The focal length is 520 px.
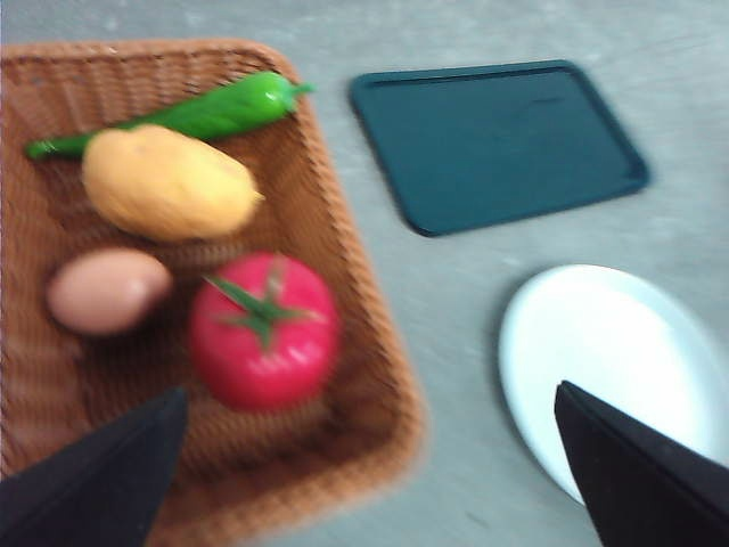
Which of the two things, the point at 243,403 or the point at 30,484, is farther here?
the point at 243,403

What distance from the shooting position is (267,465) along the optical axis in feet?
0.910

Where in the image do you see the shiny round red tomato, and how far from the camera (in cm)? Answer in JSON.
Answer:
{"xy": [264, 331], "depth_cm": 25.0}

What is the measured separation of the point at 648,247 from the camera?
18.08 inches

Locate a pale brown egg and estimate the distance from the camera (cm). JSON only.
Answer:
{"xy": [108, 291], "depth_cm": 27.2}

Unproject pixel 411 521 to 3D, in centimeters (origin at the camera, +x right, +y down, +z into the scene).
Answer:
(2.3, 14.5, 30.5)

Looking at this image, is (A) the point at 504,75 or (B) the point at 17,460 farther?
(A) the point at 504,75

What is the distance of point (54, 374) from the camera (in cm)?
26.6

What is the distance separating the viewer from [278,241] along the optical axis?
0.353 meters

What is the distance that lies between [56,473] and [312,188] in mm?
258

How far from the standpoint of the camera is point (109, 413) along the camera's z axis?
279 mm

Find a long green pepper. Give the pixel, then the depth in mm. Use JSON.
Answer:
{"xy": [195, 117], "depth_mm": 331}

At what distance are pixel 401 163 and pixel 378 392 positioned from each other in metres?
0.209

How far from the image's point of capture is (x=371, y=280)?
300 mm

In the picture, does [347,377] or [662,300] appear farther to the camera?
[662,300]

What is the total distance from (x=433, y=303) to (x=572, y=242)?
148 mm

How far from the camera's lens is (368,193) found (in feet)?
1.328

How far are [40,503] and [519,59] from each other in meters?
0.559

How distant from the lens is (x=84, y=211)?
0.325 metres

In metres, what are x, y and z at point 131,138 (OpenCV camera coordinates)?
(-0.135, -0.076, 0.291)

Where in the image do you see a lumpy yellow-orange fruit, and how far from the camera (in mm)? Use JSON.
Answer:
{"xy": [169, 186], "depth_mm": 286}
